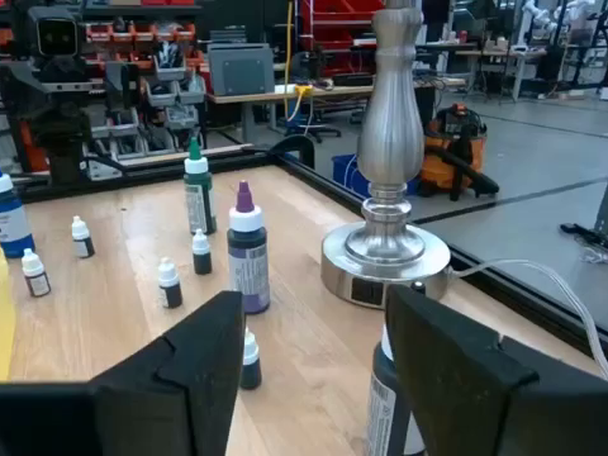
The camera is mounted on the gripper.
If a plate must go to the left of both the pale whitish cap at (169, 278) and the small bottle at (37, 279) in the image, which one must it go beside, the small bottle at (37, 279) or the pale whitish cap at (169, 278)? The small bottle
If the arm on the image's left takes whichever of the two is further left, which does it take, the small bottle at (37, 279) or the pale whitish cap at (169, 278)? The small bottle
